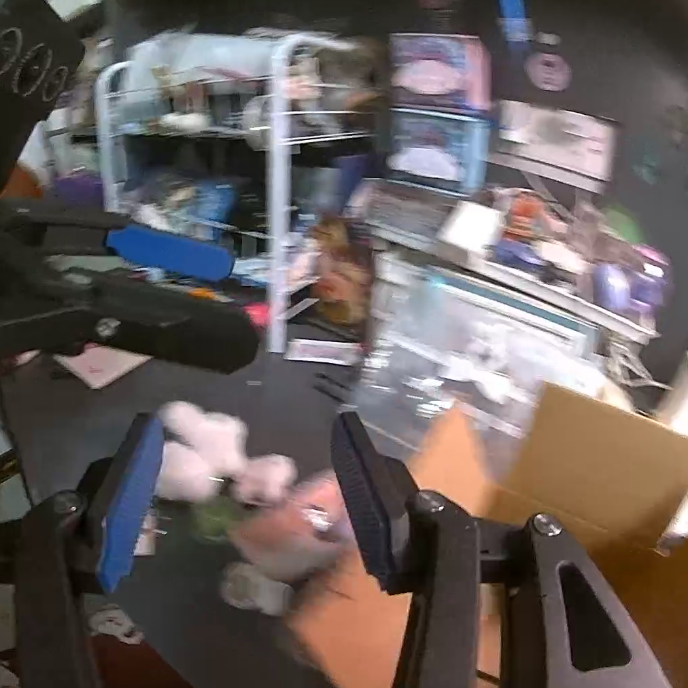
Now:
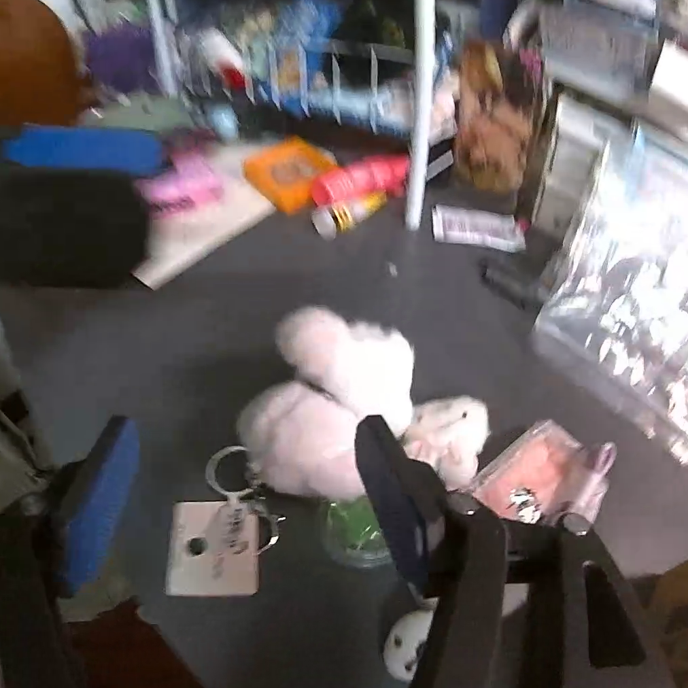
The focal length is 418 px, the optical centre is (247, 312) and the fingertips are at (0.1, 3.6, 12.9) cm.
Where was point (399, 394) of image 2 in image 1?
[235, 453]
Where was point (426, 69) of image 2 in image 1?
[279, 245]
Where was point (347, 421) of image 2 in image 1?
[199, 460]
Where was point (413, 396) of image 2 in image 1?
[246, 454]
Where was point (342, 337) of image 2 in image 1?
[199, 419]
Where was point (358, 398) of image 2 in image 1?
[207, 452]
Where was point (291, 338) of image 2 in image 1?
[168, 417]
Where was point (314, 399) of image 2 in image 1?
[182, 449]
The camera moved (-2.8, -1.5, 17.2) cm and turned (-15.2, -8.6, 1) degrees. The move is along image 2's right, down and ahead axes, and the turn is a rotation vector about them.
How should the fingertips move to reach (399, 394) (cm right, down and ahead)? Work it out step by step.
In image 1: (235, 453)
Lens distortion: too large to triangulate
Depth ≈ 17.7 cm
Right of the camera ≈ 6.8 cm
Down from the camera ≈ 3.7 cm
From the fingertips = (right, down, depth) - fingertips = (6.8, 3.7, 17.7) - (0.1, 3.6, 12.9) = (6.7, 0.1, 4.8) cm
Would closing now pinch that exact spot? no
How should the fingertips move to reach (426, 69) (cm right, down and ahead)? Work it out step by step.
In image 1: (279, 245)
Lens distortion: too large to triangulate
Depth ≈ 23.4 cm
Right of the camera ≈ 12.4 cm
Down from the camera ≈ -16.9 cm
From the fingertips = (right, down, depth) - fingertips = (12.4, -16.9, 23.4) - (0.1, 3.6, 12.9) = (12.3, -20.5, 10.5) cm
Would closing now pinch that exact spot? no
